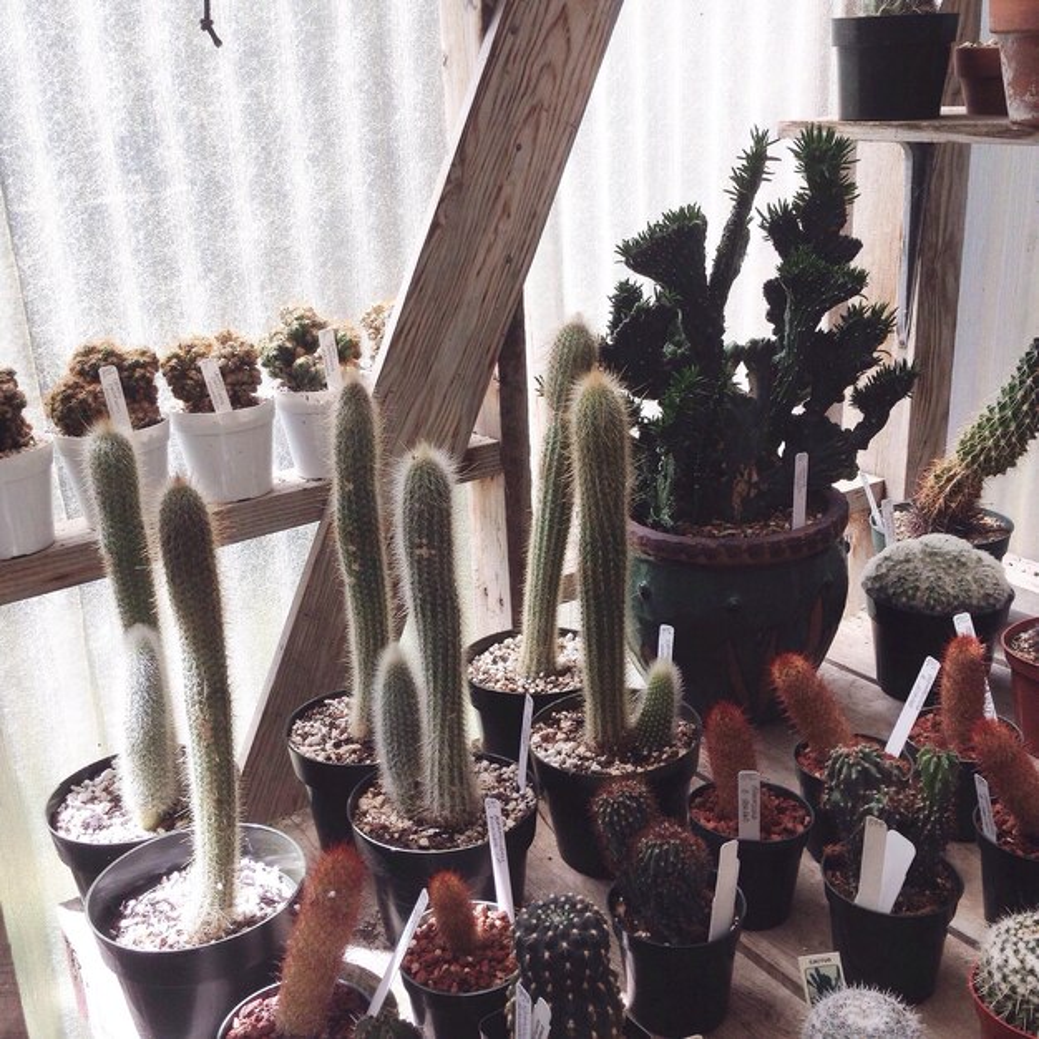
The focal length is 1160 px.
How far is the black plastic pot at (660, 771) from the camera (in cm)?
142.9
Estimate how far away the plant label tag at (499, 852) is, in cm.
126.0
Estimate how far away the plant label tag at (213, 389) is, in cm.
159.0
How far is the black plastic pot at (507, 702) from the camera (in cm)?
161.0
